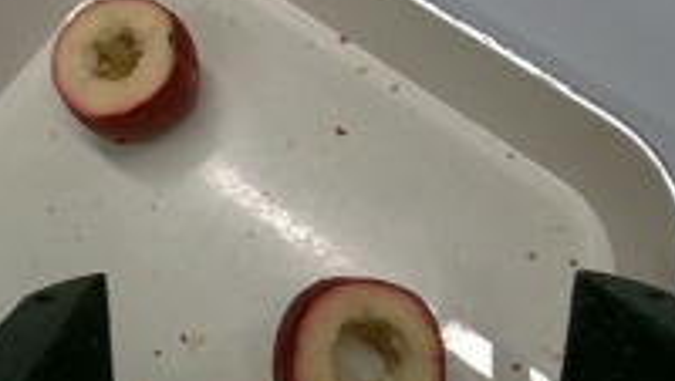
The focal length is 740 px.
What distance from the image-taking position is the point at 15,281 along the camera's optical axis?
0.151 metres

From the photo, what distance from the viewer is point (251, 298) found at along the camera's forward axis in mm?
145

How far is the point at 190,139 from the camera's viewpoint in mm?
158

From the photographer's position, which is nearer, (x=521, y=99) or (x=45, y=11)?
(x=521, y=99)

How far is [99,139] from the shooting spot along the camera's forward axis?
16.1 centimetres

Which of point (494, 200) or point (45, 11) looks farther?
point (45, 11)

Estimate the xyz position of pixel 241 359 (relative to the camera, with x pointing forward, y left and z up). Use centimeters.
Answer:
(14.1, 1.9, -3.3)

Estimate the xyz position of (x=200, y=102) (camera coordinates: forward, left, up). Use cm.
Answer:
(16.1, 3.0, 1.9)

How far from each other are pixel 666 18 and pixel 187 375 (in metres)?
0.122

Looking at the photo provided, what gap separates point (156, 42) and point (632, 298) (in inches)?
3.94

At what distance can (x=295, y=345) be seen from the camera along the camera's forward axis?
0.396ft

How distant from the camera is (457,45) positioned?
0.476 feet

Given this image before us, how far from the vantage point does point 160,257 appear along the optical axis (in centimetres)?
15.0

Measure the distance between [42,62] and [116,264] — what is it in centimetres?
5.4

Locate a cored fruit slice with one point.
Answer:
(362,359)

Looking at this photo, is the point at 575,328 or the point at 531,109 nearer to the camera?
the point at 575,328

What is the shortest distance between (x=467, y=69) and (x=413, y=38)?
0.013 metres

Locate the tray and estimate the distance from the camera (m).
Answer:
(602, 153), 0.138 m

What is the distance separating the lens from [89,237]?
153 millimetres
